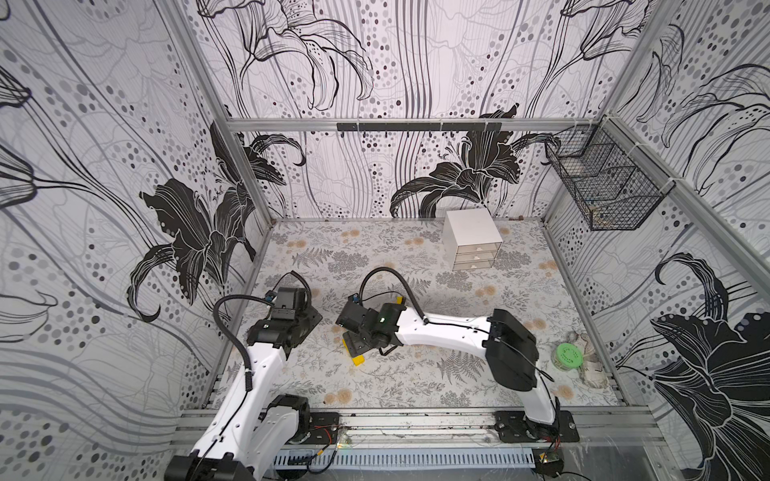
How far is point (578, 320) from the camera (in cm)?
95.0
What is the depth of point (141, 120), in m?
0.641
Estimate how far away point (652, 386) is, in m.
0.765
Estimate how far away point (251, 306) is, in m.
0.987
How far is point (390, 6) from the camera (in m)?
0.721
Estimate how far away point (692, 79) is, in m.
0.672
